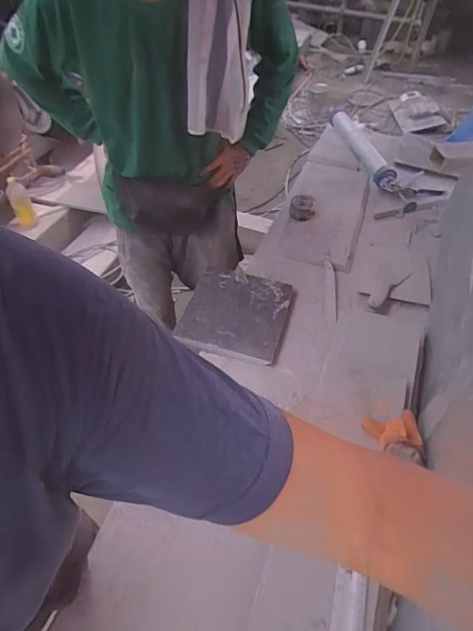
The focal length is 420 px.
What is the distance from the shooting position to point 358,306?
3.268 ft

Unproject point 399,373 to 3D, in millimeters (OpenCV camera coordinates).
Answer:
(305, 108, 795)

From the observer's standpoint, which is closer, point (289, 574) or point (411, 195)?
point (289, 574)

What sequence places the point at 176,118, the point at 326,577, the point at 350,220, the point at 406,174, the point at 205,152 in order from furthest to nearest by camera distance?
the point at 406,174, the point at 350,220, the point at 205,152, the point at 176,118, the point at 326,577

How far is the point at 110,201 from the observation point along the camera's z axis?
106.9 centimetres

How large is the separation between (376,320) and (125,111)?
28.19 inches

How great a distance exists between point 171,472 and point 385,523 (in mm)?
137

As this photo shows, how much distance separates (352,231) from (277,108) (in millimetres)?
377

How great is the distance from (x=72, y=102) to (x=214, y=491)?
100.7 centimetres

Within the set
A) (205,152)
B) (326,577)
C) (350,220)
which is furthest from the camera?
(350,220)

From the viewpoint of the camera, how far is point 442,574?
254 millimetres

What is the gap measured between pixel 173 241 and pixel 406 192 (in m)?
0.715

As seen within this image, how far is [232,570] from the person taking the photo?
619 millimetres

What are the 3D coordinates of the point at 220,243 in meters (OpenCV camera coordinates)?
(-0.048, -0.209, 1.242)

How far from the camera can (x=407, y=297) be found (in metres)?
1.021

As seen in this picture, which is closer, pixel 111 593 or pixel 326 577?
pixel 326 577

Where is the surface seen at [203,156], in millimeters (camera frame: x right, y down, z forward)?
(-79, -381, 1018)

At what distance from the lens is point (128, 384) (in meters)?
0.196

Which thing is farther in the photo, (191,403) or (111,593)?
(111,593)

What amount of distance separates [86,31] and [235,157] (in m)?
0.423

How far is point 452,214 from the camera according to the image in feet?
3.958

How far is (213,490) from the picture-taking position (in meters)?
0.212

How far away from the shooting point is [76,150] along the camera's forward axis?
2471 millimetres
